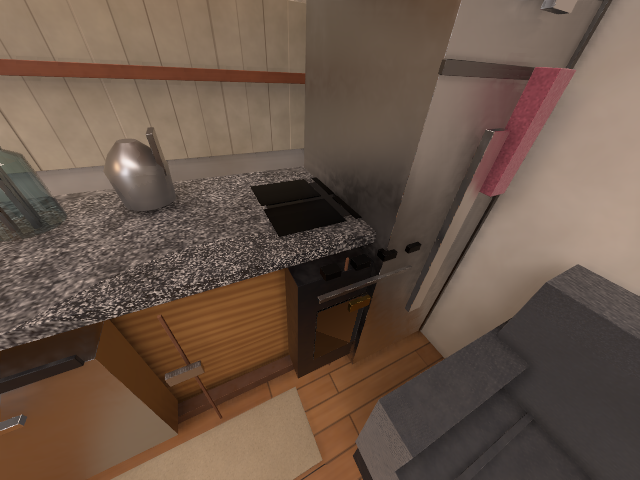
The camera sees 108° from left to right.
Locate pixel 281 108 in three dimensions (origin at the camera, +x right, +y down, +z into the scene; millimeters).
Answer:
(-224, -767, 1360)

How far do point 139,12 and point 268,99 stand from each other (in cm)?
58.4

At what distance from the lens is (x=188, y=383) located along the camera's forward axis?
43.82 inches

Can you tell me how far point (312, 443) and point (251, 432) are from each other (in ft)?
0.96

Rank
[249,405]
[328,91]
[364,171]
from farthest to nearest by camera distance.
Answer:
[249,405] → [328,91] → [364,171]

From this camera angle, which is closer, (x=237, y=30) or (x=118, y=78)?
(x=118, y=78)

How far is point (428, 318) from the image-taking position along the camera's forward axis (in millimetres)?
1504

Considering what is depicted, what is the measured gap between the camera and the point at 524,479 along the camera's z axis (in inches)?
27.29

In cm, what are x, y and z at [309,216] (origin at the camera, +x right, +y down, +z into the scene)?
(-4.2, -9.3, 92.7)

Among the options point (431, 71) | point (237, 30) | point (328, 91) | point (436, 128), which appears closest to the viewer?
point (431, 71)

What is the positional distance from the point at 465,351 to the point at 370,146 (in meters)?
0.78

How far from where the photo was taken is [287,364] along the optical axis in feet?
4.30

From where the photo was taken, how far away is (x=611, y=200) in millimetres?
705

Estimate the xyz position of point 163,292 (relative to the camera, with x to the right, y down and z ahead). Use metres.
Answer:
(-0.414, 0.139, 0.618)

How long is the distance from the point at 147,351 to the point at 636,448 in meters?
1.50

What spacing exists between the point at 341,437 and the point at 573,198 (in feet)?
4.47

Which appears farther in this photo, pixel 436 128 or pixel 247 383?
pixel 247 383

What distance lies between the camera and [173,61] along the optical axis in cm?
105.2

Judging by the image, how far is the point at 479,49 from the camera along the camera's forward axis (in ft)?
1.78

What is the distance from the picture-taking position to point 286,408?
1196 mm

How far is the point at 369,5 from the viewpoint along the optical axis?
0.67 metres

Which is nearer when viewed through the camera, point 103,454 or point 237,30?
point 103,454

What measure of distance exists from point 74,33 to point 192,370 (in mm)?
1321
